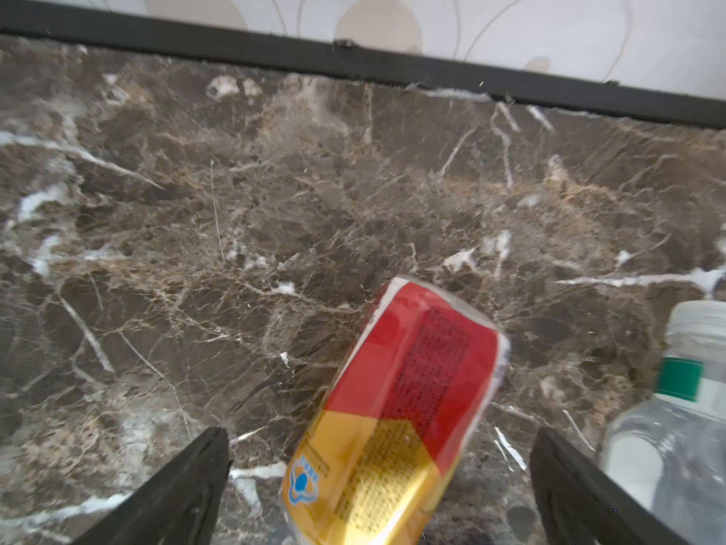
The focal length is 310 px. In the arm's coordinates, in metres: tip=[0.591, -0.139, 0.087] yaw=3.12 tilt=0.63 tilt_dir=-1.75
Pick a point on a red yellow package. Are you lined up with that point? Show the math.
Red yellow package: pixel (400, 401)
Spot straight below the gripper: (373, 435)
Offset right in the picture ≈ 0.010 m
Offset up in the picture ≈ 0.010 m
Picture right, in the arm's axes = (cos(yaw), sin(yaw)) = (cos(3.12), sin(3.12)) = (-1.000, 0.022)
Picture up, in the arm's axes = (-sin(yaw), cos(yaw)) = (-0.022, -1.000)
Move = offset right * picture right + offset up * picture up = 0.010 * (-1.000, 0.022) + 0.010 * (-0.022, -1.000) = (-0.010, -0.010) m
Target = tip + move = (0.591, -0.139) + (-0.010, -0.010) = (0.581, -0.149) m
Distance to move = sqrt((-0.010)^2 + (-0.010)^2) = 0.014 m
Lined up (within 0.02 m)? 0.014 < 0.02, so yes
